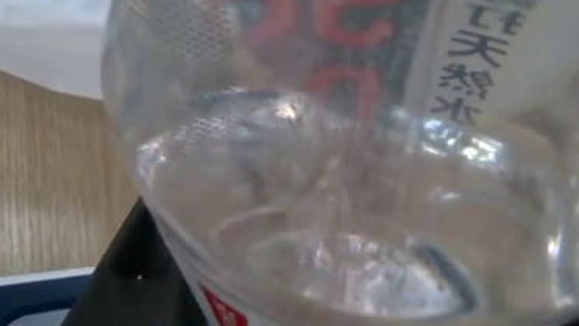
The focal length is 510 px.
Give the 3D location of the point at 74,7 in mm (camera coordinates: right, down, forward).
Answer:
(-96, -70, 226)

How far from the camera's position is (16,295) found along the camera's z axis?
187 millimetres

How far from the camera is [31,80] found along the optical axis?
272 mm

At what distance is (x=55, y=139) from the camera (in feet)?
0.936

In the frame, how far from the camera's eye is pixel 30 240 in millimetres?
253

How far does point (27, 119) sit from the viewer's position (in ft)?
0.915

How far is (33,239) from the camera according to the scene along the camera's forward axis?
254 millimetres

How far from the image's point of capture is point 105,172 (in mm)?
297

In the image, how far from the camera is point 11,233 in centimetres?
24.9

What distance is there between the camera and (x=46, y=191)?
0.269m

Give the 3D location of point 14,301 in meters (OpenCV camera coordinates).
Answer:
(-0.099, 0.050, 0.186)
